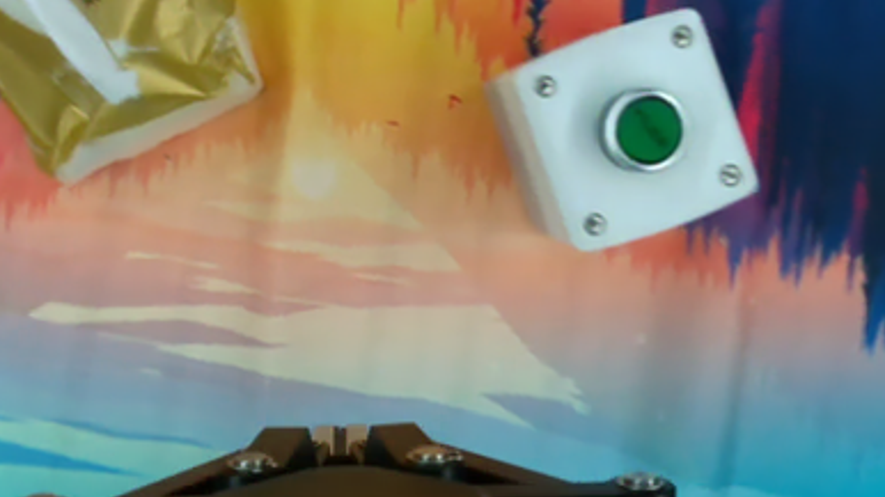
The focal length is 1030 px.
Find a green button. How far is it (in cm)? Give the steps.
Pixel: (647, 131)
Endpoints: (606, 130), (682, 130)
Size in pixels = 682 - 606 = 76 px
True size: about 2.6 cm
Depth = focal length * true size / size in pixels = 1030 * 2.6 / 76 = 35.2 cm
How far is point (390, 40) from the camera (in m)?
0.435
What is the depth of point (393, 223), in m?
0.438
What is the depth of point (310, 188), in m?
0.435
